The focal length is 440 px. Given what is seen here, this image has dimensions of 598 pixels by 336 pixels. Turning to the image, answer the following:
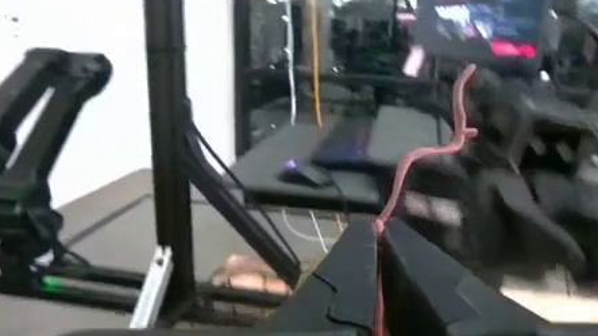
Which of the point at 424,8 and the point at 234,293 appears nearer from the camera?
the point at 234,293

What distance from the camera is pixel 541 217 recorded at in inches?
9.59

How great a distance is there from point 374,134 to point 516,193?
80.0cm

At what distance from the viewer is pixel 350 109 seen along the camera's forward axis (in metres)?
3.61

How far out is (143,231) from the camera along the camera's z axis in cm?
262.1

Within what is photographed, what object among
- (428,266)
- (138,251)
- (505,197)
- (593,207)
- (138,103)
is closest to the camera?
(428,266)

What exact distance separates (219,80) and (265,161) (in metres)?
2.67

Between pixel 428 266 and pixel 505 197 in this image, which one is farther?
pixel 505 197

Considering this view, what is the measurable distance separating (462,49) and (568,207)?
2.693 ft

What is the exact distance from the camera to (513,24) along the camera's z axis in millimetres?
798

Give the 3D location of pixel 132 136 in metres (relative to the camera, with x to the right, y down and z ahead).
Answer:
(-1.190, -0.226, 3.270)

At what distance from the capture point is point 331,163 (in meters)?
1.00

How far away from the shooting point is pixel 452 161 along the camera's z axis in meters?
0.27

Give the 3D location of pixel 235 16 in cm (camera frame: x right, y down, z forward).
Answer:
(-50.8, -123.2, 359.0)

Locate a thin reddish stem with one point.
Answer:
(408, 159)

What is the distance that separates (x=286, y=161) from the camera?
3.419 feet

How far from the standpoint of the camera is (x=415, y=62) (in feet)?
3.98

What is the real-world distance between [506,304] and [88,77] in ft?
2.47
